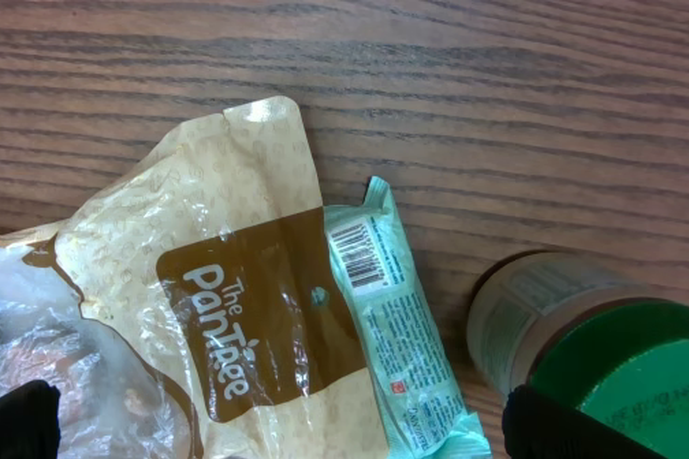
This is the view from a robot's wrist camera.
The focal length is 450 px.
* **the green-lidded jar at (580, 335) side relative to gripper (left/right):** right
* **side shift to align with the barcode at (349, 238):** 0.8 inches to the right
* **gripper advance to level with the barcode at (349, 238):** 3.4 inches
